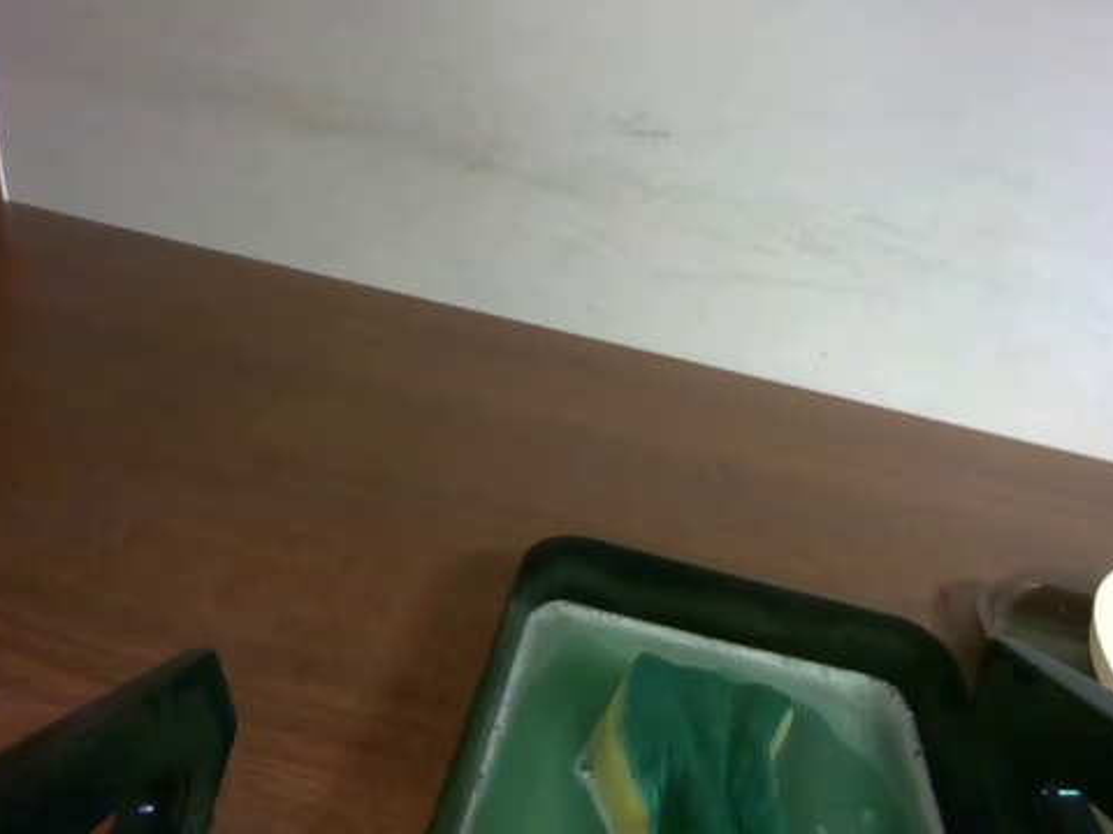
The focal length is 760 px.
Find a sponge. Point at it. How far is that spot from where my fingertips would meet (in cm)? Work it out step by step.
Where the fingertips would meet: pixel (602, 685), depth ≈ 9.5 cm
Sponge: pixel (689, 730), depth ≈ 26.7 cm
Ahead = object depth − fingertip depth = 26.7 − 9.5 = 17.2 cm
Right of the fingertips ≈ 2.9 cm
Down from the fingertips ≈ 7.7 cm
Straight-line distance = √(ahead² + right² + down²) = √(17.2² + 2.9² + 7.7²) = 19.1 cm
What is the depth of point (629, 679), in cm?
28.3
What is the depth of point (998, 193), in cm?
55.6
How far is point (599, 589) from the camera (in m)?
0.338
